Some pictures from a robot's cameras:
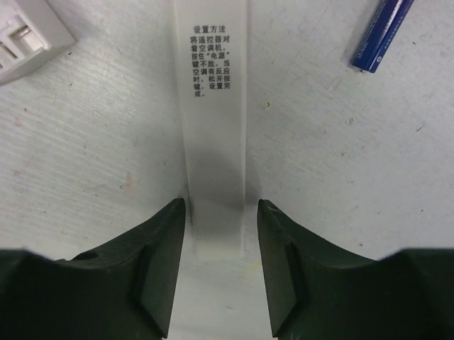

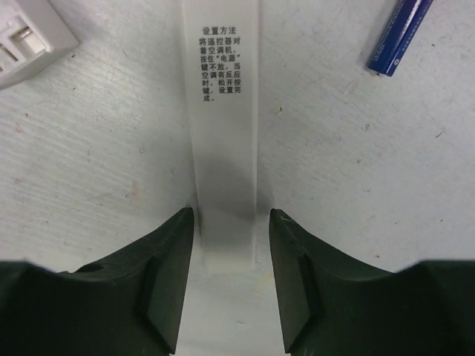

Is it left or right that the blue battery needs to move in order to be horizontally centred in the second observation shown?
Left.

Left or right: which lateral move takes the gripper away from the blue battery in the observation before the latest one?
Left.

